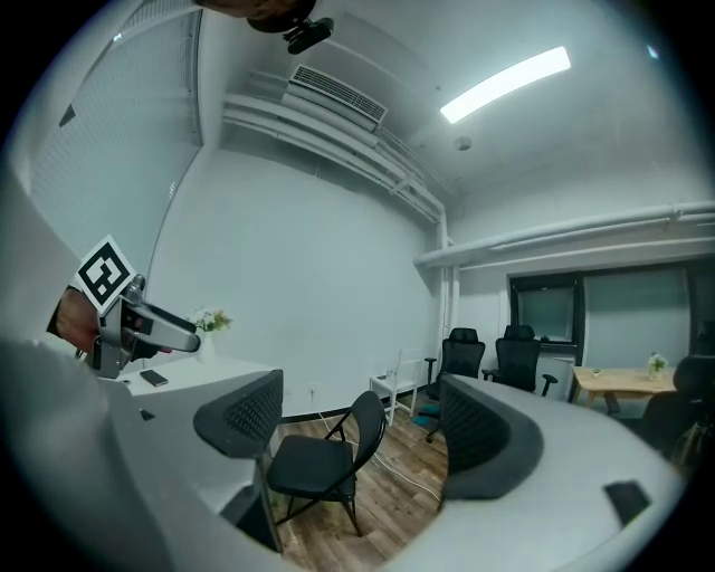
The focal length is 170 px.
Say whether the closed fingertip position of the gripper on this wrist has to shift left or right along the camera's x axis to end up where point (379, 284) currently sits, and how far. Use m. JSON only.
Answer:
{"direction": "right", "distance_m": 0.268}

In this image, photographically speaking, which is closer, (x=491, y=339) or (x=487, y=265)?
(x=491, y=339)

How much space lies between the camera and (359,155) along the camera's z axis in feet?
5.276

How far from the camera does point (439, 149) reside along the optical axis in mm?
1782

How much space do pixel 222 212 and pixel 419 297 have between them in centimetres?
266.3

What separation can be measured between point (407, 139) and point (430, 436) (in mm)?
3334

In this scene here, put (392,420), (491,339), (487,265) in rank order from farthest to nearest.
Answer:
(487,265), (491,339), (392,420)

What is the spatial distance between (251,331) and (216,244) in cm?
82.7

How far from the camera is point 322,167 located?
5.802 feet

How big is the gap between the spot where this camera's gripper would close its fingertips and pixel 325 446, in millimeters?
1054

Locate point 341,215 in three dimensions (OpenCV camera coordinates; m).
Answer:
(-0.202, -0.892, 1.869)

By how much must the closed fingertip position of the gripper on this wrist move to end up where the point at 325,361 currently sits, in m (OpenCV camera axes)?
(-0.332, 0.673, 1.545)

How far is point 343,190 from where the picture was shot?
1.911m

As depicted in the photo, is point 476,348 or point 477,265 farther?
point 477,265

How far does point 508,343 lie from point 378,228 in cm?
214.9

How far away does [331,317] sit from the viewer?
1.724 metres

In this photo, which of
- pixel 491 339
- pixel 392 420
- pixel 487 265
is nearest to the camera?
pixel 392 420

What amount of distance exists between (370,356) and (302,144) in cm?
247.2

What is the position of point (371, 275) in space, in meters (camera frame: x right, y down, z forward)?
(0.158, -0.192, 2.045)

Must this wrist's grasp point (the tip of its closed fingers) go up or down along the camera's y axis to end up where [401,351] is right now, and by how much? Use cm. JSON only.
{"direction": "down", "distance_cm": 55.5}

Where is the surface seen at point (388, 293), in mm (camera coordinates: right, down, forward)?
(386, 28, 2168)

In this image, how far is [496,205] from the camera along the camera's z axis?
1810 millimetres

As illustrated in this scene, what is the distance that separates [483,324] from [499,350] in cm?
48.9

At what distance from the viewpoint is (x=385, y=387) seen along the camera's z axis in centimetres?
168.4

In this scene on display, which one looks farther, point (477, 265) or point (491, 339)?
point (477, 265)

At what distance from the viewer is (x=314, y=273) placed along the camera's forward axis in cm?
166.0

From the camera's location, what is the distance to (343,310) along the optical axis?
180.4 cm
